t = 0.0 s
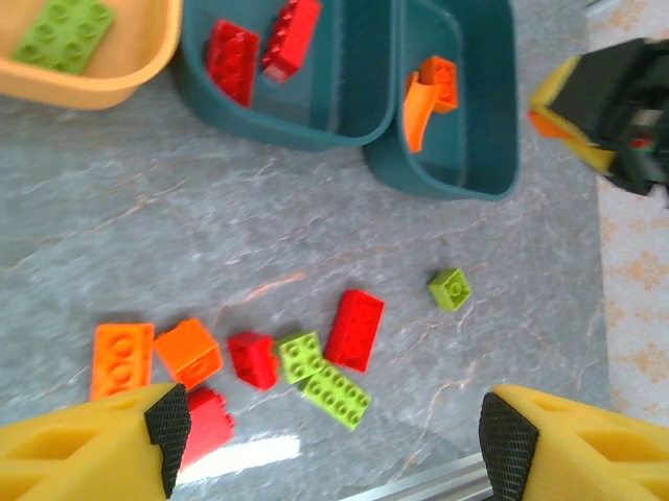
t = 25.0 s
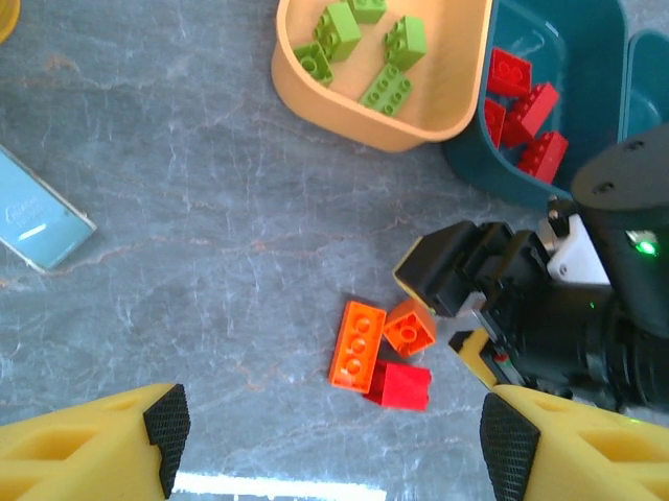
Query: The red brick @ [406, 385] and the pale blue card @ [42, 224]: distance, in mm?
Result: 255 millimetres
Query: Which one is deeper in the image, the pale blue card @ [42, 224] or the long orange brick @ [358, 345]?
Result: the long orange brick
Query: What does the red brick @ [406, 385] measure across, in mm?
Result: 43 millimetres
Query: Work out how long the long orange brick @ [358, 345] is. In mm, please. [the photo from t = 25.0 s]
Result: 65 millimetres
